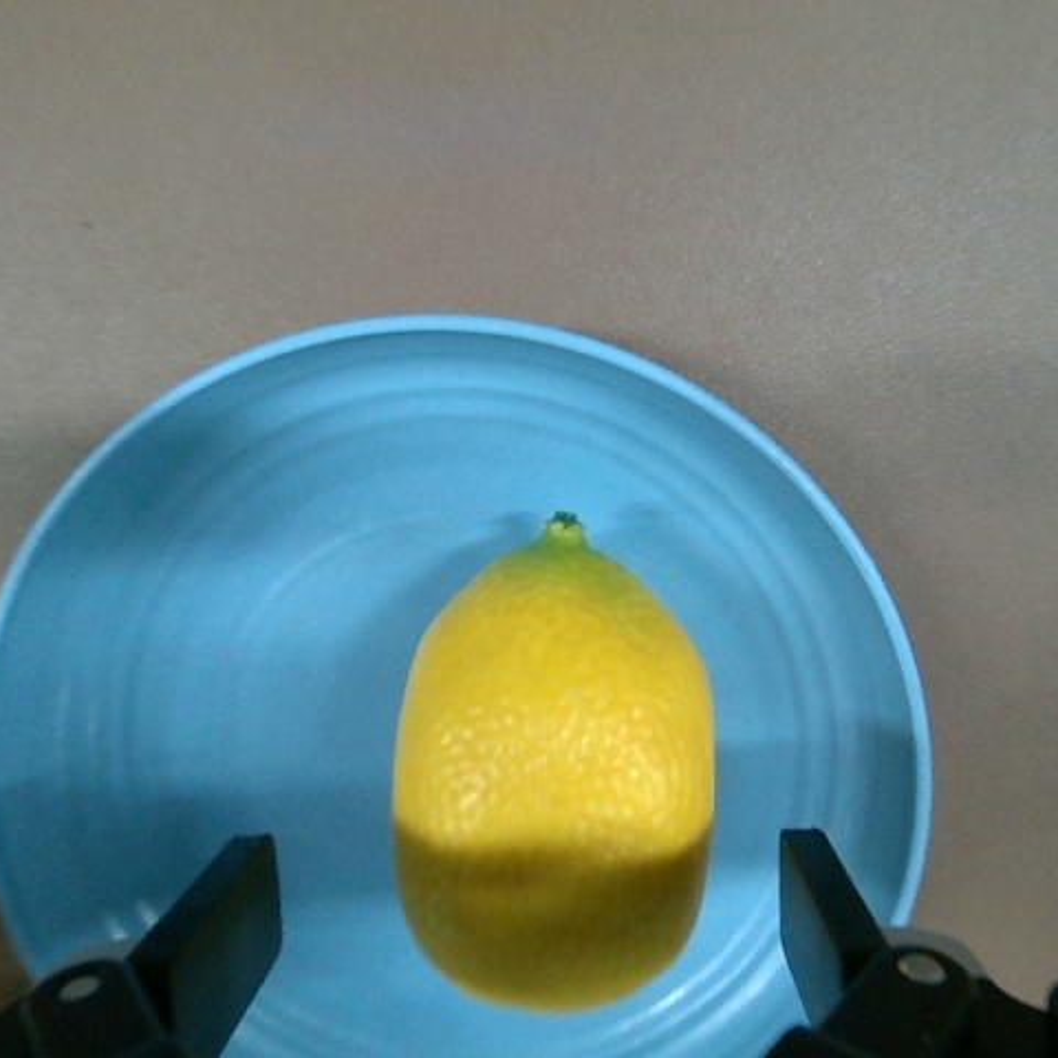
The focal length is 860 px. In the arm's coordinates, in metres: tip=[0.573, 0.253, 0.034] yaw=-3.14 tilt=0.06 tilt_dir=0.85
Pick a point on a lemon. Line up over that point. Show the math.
Lemon: at (554, 739)
Going straight down, the gripper lands at: (530, 843)
Gap right in the picture ≈ 0.007 m
Gap up in the picture ≈ 0.031 m
Picture right, in the arm's axes = (cos(yaw), sin(yaw)) = (cos(-3.14), sin(-3.14)) = (-1.000, -0.002)
Picture up, in the arm's axes = (-sin(yaw), cos(yaw)) = (0.002, -1.000)
Move = gap right × picture right + gap up × picture up = 0.007 × (-1.000, -0.002) + 0.031 × (0.002, -1.000) = (-0.007, -0.031) m
New position = tip + move = (0.573, 0.253) + (-0.007, -0.031) = (0.566, 0.222) m
Length of the move = √((-0.007)² + (-0.031)²) = 0.032 m
Already lined up (within 0.02 m)? 0.032 ≥ 0.02, so no
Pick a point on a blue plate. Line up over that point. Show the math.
Blue plate: at (217, 605)
Going straight down, the gripper lands at: (530, 843)
Gap right in the picture ≈ -0.070 m
Gap up in the picture ≈ 0.040 m
Picture right, in the arm's axes = (cos(yaw), sin(yaw)) = (cos(-3.14), sin(-3.14)) = (-1.000, -0.002)
Picture up, in the arm's axes = (-sin(yaw), cos(yaw)) = (0.002, -1.000)
Move = gap right × picture right + gap up × picture up = -0.070 × (-1.000, -0.002) + 0.040 × (0.002, -1.000) = (0.070, -0.040) m
New position = tip + move = (0.573, 0.253) + (0.070, -0.040) = (0.643, 0.213) m
Length of the move = √(0.070² + (-0.040)²) = 0.081 m
Already lined up (within 0.02 m)? 0.081 ≥ 0.02, so no
